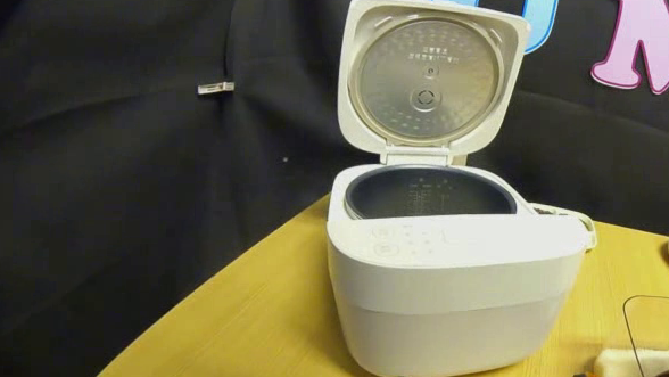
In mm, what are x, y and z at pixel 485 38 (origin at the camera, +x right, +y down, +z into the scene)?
(176, -229, 412)

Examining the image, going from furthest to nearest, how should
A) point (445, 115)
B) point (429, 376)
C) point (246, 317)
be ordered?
point (445, 115), point (246, 317), point (429, 376)

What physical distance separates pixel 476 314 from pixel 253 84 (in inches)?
34.25

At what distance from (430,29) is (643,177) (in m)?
0.636

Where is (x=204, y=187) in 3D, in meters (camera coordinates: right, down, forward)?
(-0.372, -0.011, 0.976)

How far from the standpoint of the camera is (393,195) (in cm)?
51.4

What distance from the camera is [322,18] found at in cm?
84.2

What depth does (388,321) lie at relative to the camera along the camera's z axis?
27.8cm

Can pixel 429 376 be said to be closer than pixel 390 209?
Yes

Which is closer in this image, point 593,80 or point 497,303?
point 497,303

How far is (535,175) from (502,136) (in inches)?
5.19

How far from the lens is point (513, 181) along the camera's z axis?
76.0 centimetres

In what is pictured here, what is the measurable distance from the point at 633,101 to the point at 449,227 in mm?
658

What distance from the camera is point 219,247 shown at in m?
1.049

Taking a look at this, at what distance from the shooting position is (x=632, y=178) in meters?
0.617

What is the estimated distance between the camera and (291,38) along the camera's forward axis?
891mm

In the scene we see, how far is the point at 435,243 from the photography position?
268 mm

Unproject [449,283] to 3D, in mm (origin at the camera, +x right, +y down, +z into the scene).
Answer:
(84, 81, 254)

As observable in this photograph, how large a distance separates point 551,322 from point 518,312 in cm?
6.2

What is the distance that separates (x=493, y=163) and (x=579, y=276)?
384 millimetres

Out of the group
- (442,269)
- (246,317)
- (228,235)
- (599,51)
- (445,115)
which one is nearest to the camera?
(442,269)

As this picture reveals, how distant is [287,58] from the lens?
909mm

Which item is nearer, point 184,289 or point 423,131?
point 423,131
